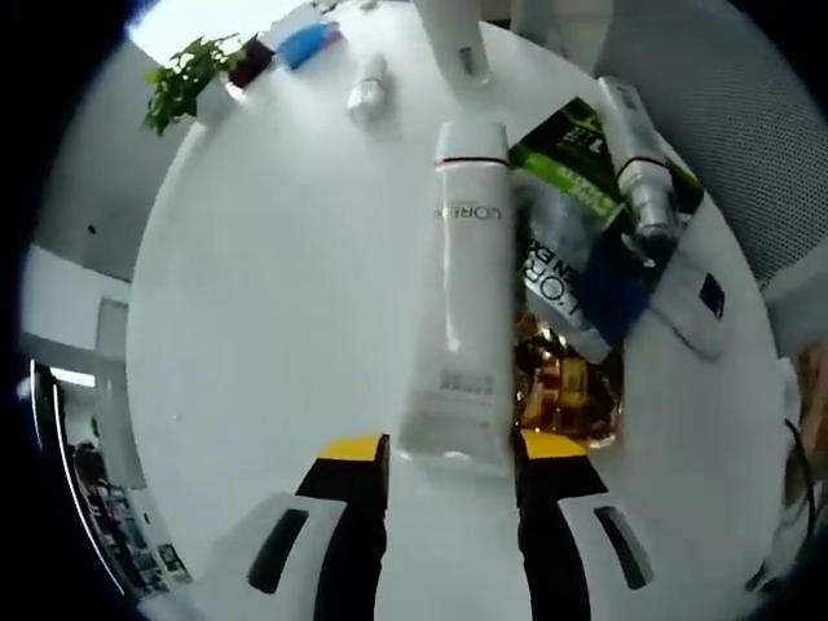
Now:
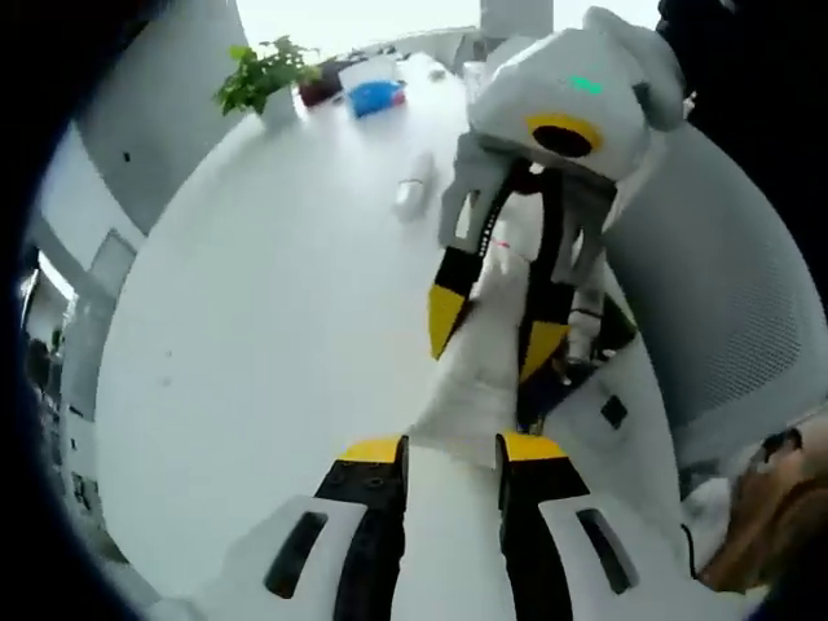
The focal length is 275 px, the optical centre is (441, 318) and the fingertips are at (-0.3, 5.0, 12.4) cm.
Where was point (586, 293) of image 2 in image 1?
[636, 133]
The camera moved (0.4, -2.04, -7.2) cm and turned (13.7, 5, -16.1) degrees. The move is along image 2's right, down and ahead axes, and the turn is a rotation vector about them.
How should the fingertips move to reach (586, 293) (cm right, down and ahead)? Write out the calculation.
Match in image 1: (636, 133)
Lens distortion: too large to triangulate
Depth by eye ≈ 19.6 cm
Right of the camera ≈ 11.5 cm
Down from the camera ≈ -2.0 cm
From the fingertips = (right, down, depth) - fingertips = (11.5, -2.0, 19.6) - (-0.3, 5.0, 12.4) = (11.8, -7.0, 7.2) cm
Would closing now pinch that exact spot? no
